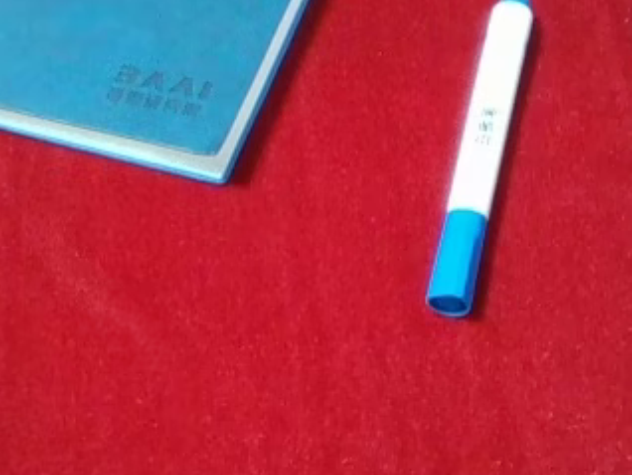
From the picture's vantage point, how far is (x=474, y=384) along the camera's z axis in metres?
0.437

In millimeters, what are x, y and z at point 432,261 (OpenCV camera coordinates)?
(45, 9, 466)

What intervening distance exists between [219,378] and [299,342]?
0.106ft

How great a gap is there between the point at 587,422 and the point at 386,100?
162 millimetres

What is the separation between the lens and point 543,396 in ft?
1.416

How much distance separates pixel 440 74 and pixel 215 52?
9.6cm

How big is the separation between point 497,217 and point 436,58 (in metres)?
0.084

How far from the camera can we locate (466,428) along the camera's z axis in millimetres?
428

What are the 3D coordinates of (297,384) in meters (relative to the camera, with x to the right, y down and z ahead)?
(-0.007, 0.054, 0.444)

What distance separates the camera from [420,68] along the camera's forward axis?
516 millimetres

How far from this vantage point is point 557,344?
44.3 cm

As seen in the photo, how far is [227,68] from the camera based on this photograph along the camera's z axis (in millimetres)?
496

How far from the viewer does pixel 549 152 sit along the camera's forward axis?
489 mm

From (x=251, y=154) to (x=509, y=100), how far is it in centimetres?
10.8

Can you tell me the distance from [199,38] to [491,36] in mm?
122

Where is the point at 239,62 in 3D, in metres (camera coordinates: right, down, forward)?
(-0.032, -0.072, 0.497)

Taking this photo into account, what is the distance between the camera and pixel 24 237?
19.29 inches

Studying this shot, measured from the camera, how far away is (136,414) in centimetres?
44.4
